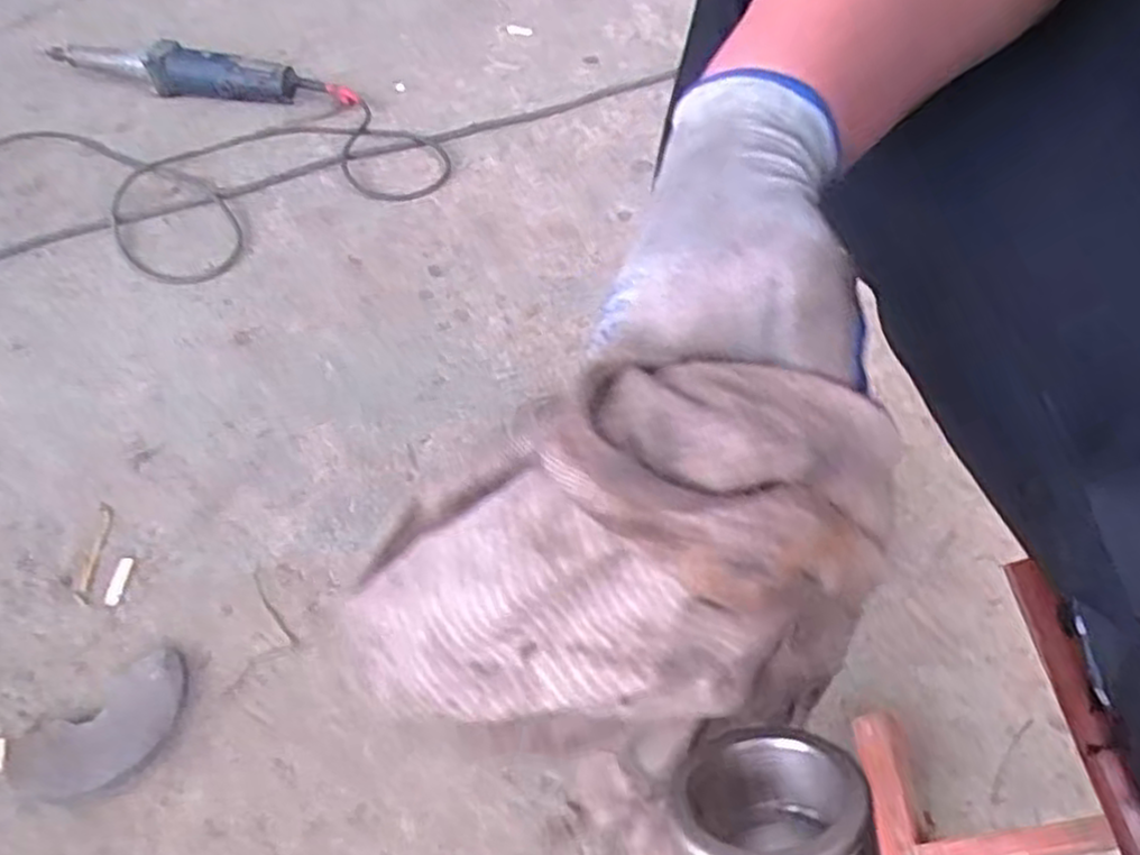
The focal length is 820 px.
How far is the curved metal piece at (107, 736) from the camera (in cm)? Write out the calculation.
Opposite edges: (8, 783), (186, 672)
Actual size ≈ 16.2 cm
Size in the image = √((186 − 8)² + (783 − 672)²) = 210 px
Depth = focal length × actual size / size in the image = 820 × 16.2 / 210 = 63.3 cm
